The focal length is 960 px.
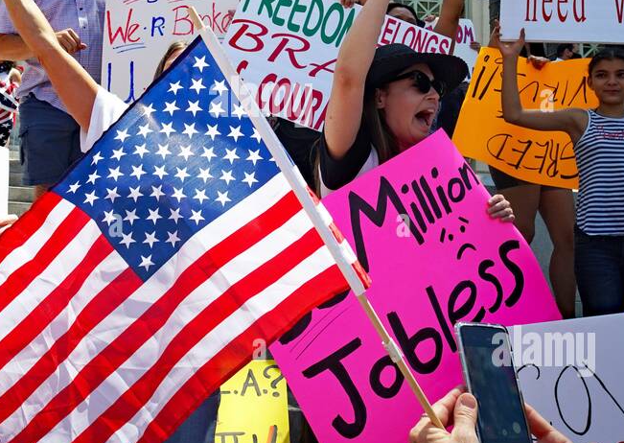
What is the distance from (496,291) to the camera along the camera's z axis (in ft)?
11.1

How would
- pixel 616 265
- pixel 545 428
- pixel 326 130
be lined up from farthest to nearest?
pixel 616 265 > pixel 326 130 > pixel 545 428

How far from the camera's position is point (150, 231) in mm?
2382

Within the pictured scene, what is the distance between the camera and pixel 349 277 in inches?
79.8

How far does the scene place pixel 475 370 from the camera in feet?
6.71

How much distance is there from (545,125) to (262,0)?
1.82 meters

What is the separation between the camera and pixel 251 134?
2398 mm

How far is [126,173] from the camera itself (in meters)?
2.38

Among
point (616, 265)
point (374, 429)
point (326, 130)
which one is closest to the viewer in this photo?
point (374, 429)

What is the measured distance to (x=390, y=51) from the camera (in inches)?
144

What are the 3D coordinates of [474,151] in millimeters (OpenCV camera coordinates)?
(933, -402, 5532)

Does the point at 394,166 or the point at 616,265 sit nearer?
the point at 394,166

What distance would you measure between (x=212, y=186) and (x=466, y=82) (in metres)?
3.83

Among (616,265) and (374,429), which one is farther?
(616,265)

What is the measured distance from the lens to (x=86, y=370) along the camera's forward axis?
2355 millimetres

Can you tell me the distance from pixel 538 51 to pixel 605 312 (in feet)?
10.2

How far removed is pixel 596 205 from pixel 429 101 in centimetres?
136

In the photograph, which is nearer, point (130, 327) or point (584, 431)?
point (130, 327)

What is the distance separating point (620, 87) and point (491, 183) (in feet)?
9.39

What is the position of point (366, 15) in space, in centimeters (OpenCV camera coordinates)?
(19, -71, 327)

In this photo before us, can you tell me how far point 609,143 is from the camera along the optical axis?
185 inches

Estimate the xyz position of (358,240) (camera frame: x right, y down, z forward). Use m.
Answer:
(0.15, 0.06, 3.18)

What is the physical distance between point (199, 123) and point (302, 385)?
37.1 inches
